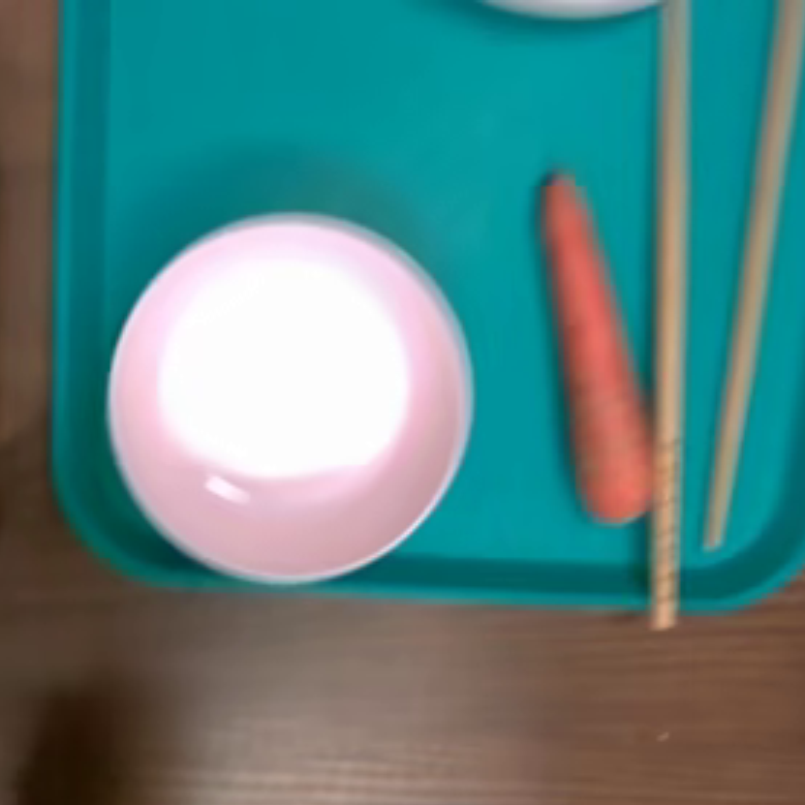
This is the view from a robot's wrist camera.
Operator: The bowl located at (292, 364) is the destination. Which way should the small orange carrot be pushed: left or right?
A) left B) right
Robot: A) left
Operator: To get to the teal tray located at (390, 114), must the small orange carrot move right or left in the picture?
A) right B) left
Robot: B) left
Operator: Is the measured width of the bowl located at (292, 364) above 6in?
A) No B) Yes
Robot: A) No
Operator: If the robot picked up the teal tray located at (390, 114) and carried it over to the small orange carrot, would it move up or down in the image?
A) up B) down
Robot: B) down
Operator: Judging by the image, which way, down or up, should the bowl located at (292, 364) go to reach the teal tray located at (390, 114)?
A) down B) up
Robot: B) up
